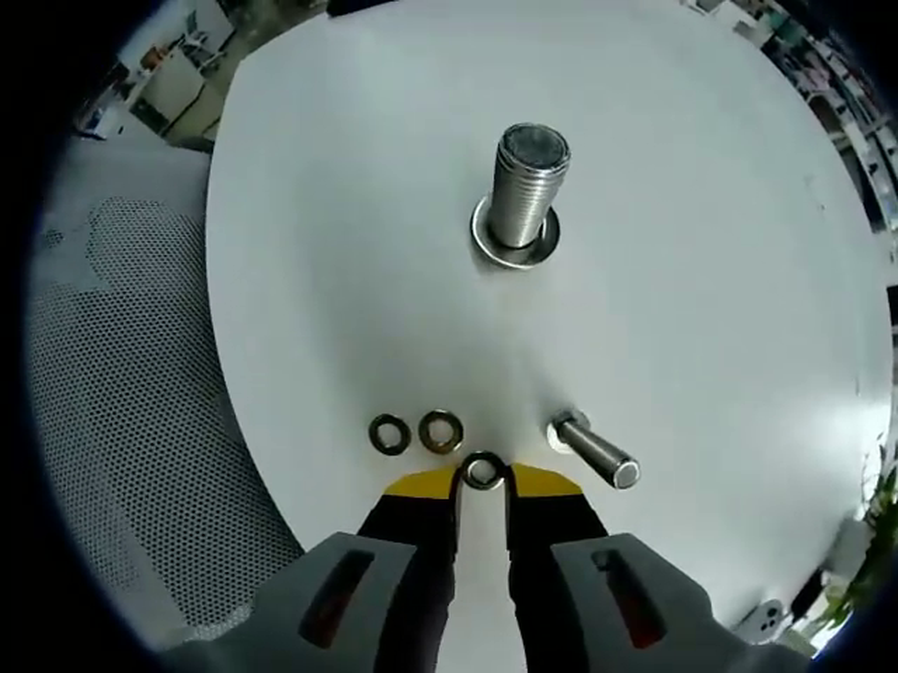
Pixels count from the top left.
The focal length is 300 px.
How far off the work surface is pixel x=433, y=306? 0 millimetres
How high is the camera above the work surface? 127 millimetres
